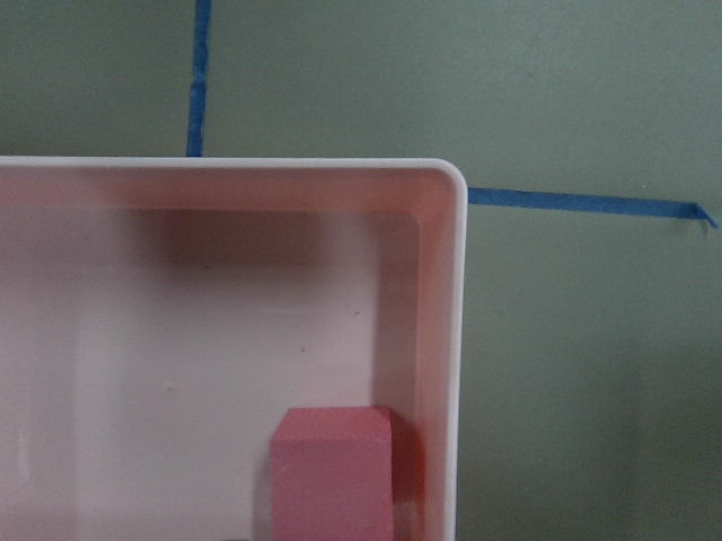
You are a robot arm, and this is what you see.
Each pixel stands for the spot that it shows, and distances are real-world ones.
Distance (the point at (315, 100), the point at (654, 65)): 0.208 m
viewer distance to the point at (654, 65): 0.316 m
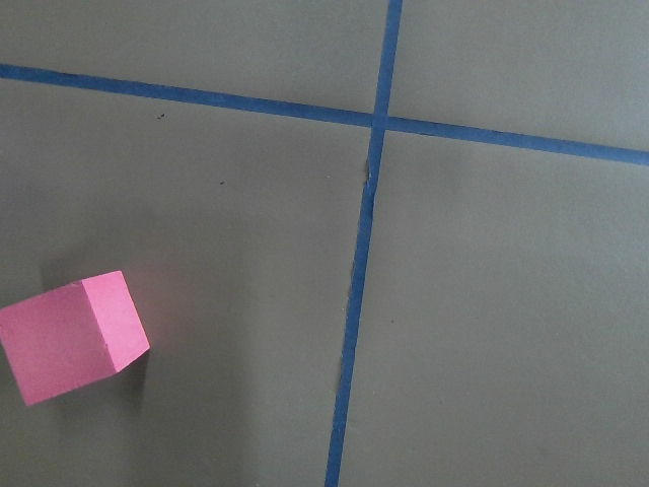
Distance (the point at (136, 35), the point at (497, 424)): 0.394 m
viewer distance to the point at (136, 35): 0.338 m
